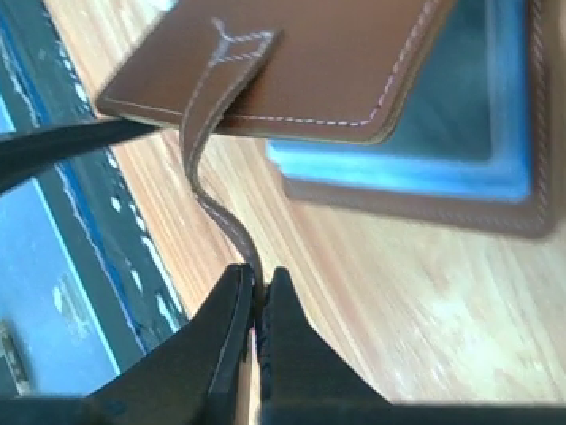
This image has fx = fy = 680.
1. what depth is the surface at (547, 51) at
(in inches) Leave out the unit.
6.0
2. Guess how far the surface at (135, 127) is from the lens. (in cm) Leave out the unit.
18.4
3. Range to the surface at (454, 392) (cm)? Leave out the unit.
21.1
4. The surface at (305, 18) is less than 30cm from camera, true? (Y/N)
Y
